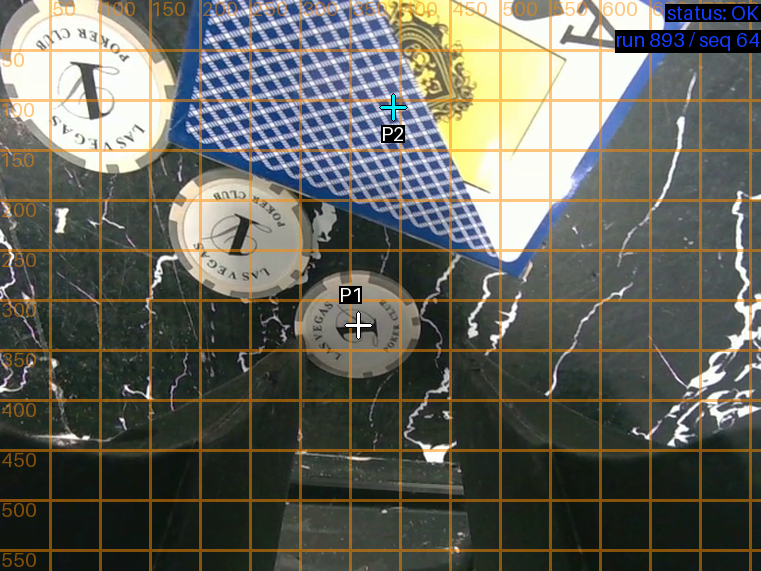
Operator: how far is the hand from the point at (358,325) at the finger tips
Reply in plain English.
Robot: Approximately 1.0 cm.
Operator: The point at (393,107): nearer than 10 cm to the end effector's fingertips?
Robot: yes
